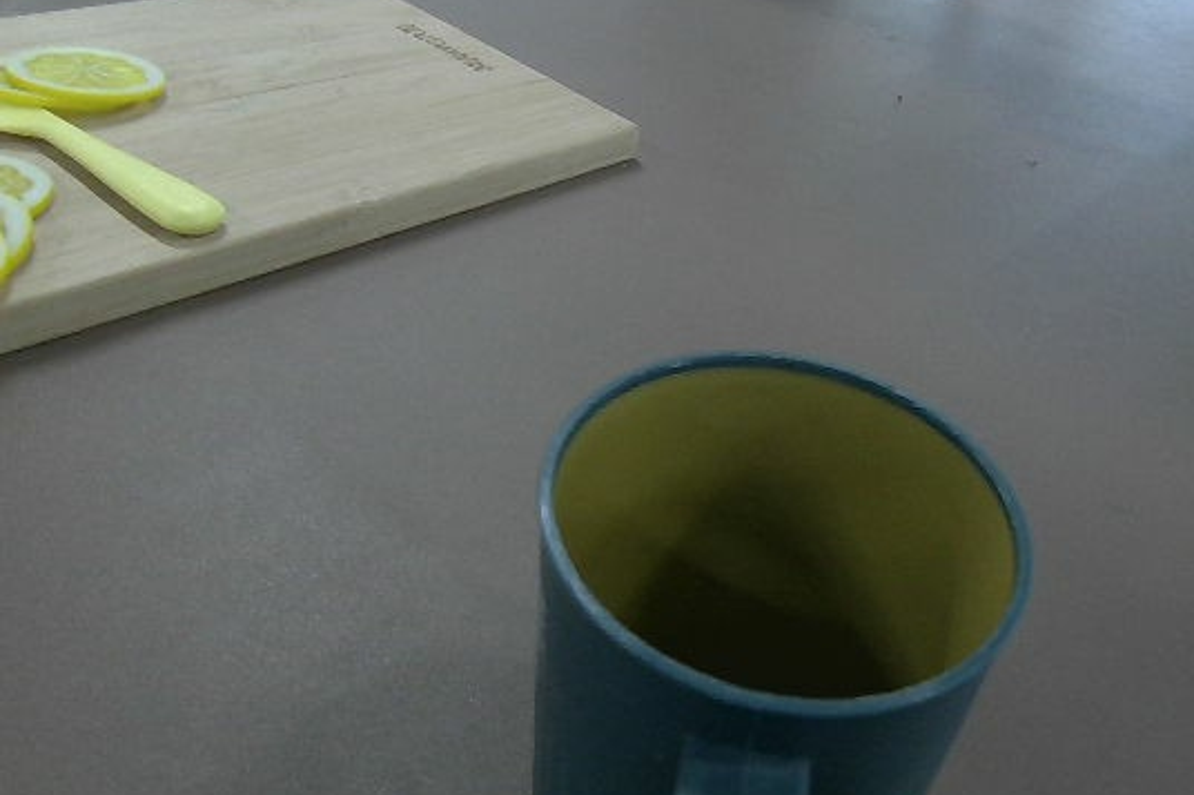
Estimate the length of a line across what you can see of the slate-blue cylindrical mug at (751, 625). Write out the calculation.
Physical span: about 7.2 cm
Edges: (542, 625), (1012, 625)
Span in the image = 1012 - 542 = 470 px
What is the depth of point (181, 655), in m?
0.240
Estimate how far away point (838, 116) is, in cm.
57.5
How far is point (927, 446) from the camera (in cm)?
19.5
